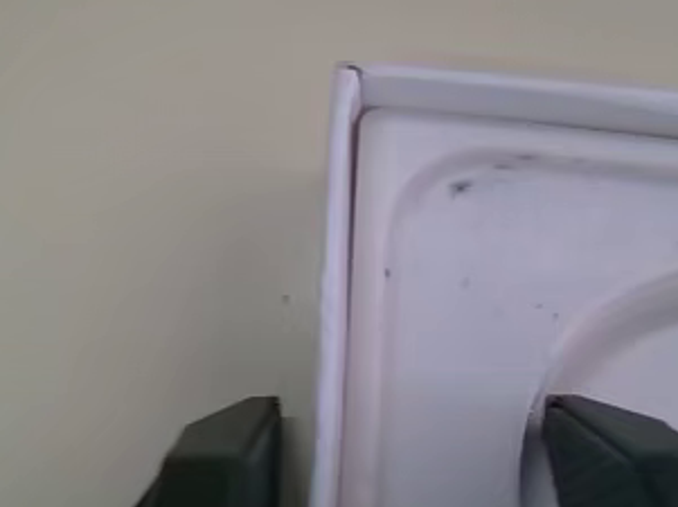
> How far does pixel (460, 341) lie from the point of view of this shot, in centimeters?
I'd estimate 9.9 centimeters.
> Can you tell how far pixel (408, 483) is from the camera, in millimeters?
91 millimeters from the camera.
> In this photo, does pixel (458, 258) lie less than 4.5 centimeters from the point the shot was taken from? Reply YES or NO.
NO
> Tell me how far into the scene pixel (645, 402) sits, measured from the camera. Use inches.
About 4.1 inches.
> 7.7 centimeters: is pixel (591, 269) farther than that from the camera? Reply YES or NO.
YES
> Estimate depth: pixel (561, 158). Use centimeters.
Somewhere near 10.7 centimeters.
